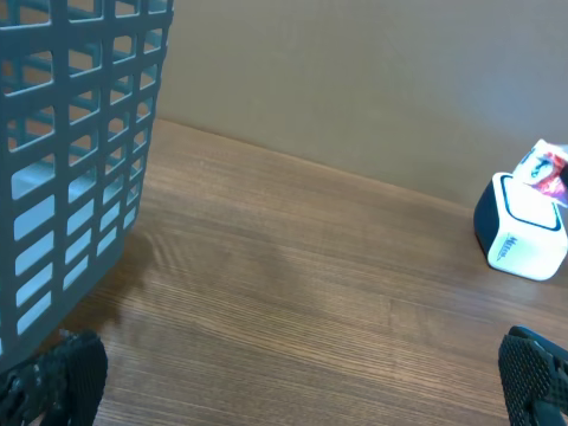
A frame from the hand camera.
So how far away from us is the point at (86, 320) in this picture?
0.288 m
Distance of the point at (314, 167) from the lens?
0.600 m
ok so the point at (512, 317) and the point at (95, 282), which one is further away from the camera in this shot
the point at (512, 317)
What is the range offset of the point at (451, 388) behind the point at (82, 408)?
0.213 m
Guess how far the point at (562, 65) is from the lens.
0.491 m
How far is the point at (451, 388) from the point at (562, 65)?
0.459 m
